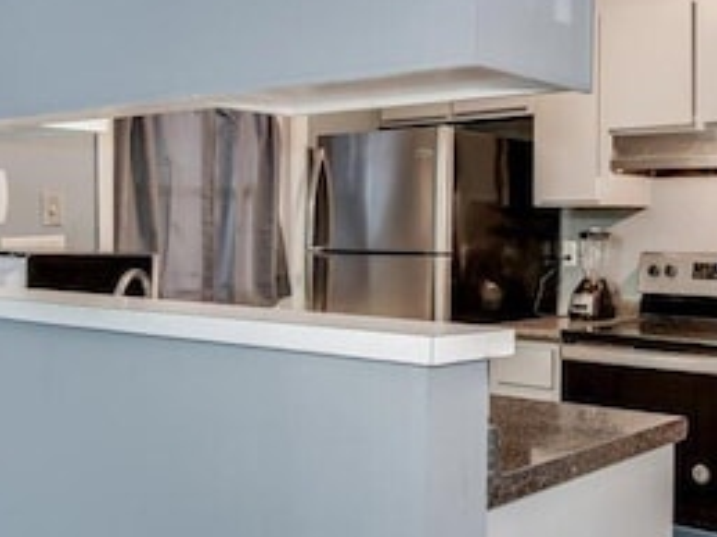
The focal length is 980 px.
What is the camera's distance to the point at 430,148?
13.3ft

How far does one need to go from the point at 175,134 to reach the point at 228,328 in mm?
2876

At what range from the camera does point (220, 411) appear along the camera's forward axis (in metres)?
1.65

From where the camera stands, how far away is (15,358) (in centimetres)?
215

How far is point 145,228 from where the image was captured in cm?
426

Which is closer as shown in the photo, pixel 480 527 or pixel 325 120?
pixel 480 527

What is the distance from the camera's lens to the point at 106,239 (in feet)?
13.1

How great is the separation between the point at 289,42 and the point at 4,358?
1.06 meters

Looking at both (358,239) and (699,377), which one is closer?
(699,377)

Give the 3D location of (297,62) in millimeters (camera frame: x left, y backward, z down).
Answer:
(81, -1452, -296)

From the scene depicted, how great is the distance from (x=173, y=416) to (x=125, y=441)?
0.15 meters

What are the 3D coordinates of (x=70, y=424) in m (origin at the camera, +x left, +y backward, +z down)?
(0.51, -1.99, 0.29)

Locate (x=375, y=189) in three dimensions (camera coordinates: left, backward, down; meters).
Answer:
(-0.08, -4.24, -0.34)

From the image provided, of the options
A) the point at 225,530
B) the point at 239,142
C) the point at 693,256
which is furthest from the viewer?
the point at 239,142

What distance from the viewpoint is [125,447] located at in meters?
1.85

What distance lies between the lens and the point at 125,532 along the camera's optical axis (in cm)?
185

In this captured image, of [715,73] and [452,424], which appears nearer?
[452,424]

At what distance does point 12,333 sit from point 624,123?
240 centimetres

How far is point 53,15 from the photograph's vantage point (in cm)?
197

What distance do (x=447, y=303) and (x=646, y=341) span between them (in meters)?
0.99

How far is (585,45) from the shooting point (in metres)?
1.38

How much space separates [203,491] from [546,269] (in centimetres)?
289

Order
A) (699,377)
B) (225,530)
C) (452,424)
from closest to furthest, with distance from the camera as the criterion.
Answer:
(452,424) < (225,530) < (699,377)
